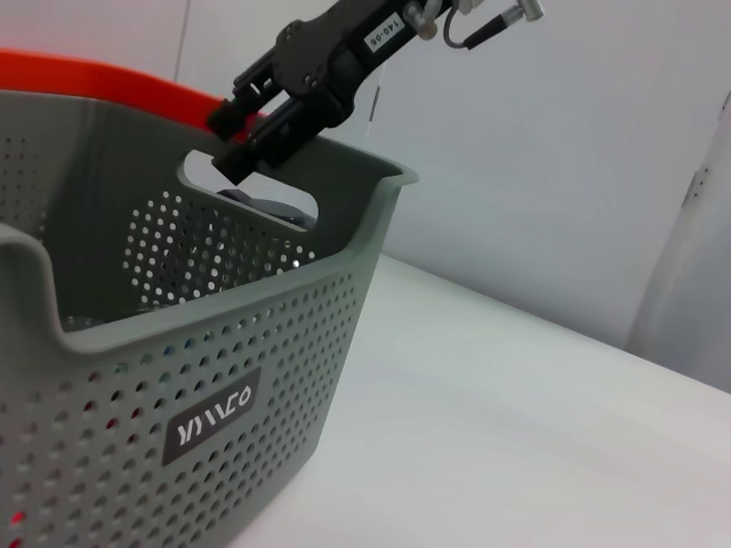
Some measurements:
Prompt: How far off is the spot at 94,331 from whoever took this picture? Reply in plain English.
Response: The camera sees the spot at 94,331 at a depth of 20.2 centimetres.

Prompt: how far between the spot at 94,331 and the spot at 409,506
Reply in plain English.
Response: distance from the spot at 94,331 to the spot at 409,506 is roughly 28.1 centimetres

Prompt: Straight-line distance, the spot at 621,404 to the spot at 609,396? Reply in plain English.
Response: A straight line from the spot at 621,404 to the spot at 609,396 would be 1.5 centimetres long.

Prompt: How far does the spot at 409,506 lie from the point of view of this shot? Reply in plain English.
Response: The z-distance from the camera to the spot at 409,506 is 43.0 centimetres.

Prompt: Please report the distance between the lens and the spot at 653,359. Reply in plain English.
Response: The spot at 653,359 lies at roughly 88.4 centimetres from the camera.

